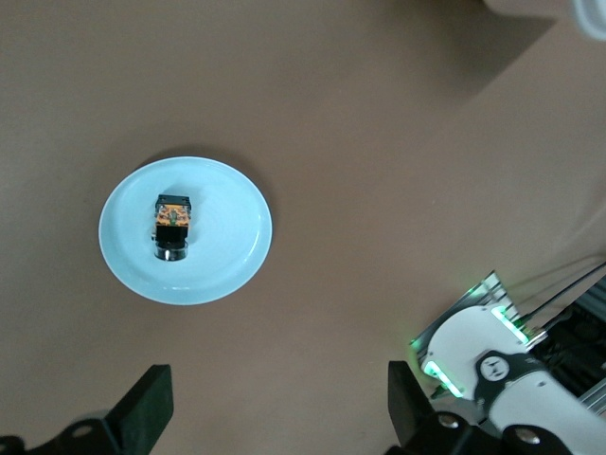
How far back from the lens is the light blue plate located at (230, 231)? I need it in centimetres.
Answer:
43.9 cm.
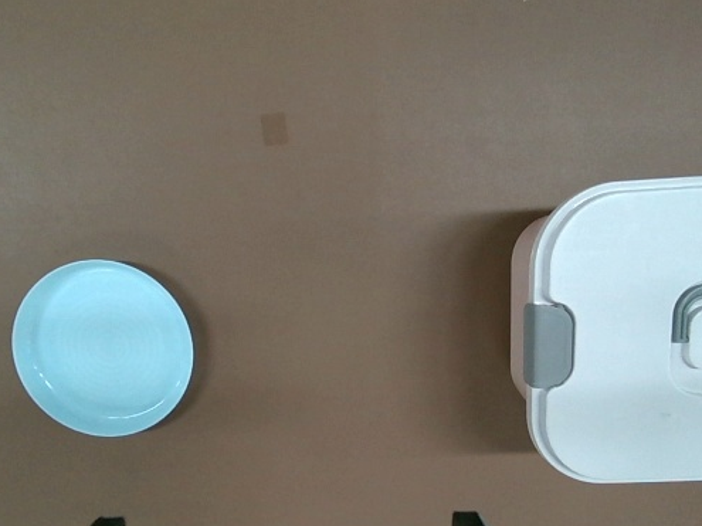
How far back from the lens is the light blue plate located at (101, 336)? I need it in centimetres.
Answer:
56.9 cm.
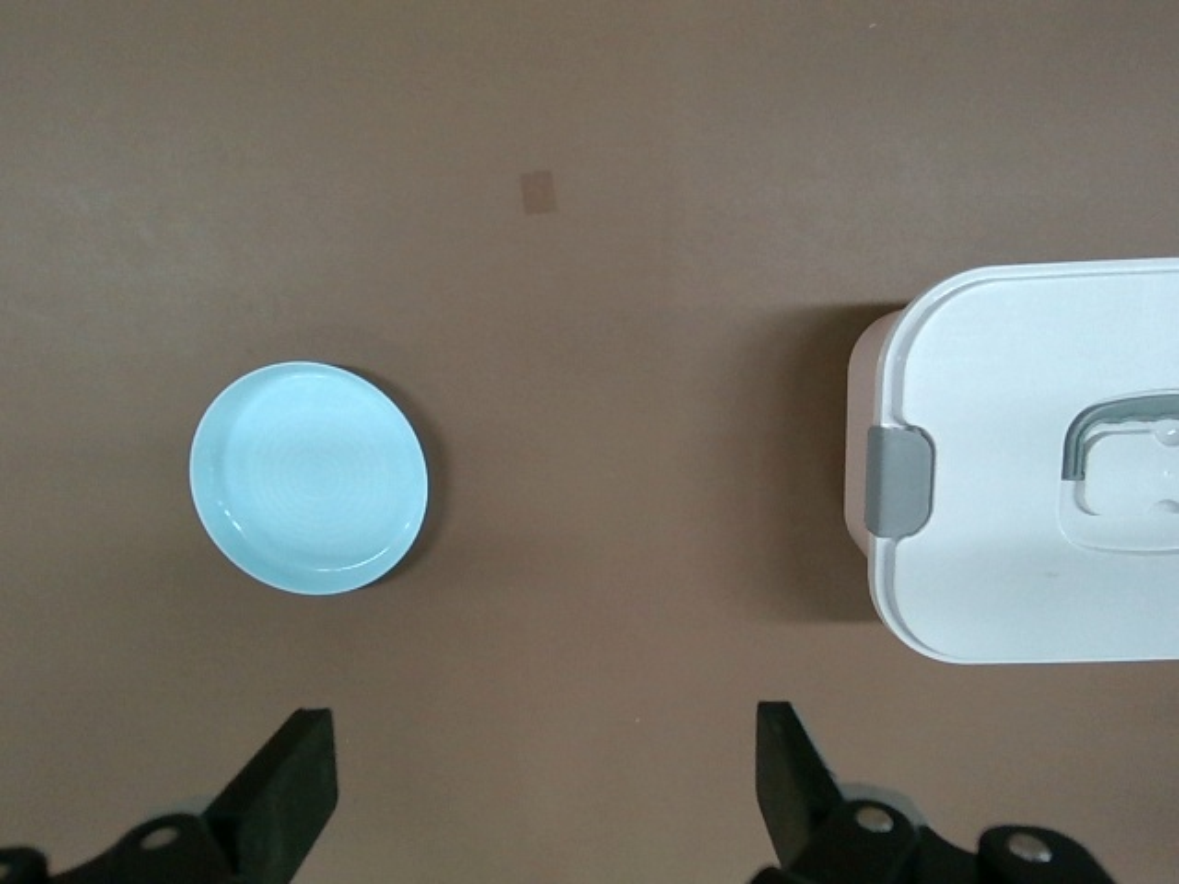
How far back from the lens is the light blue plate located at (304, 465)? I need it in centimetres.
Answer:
56.2 cm.
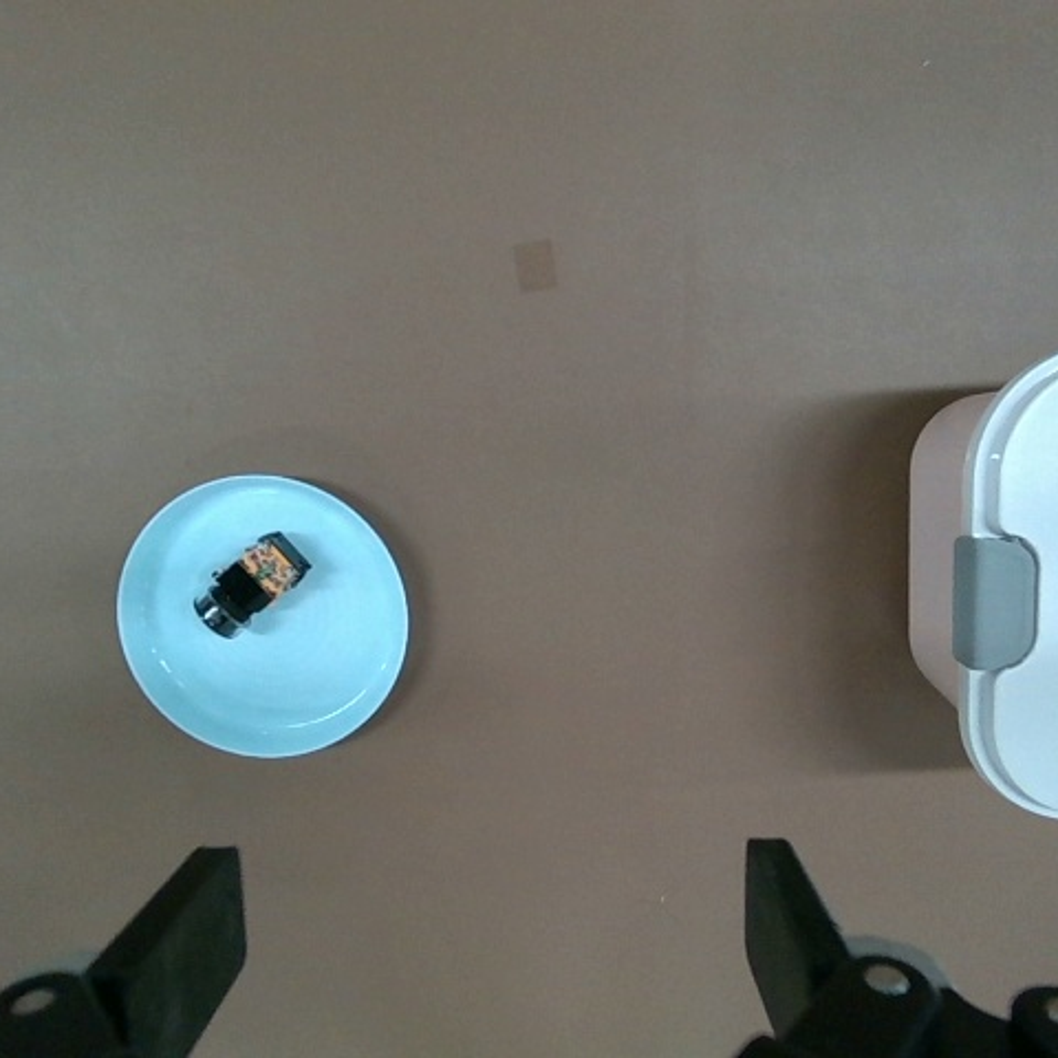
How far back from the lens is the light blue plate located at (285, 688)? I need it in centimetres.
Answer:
56.5 cm.
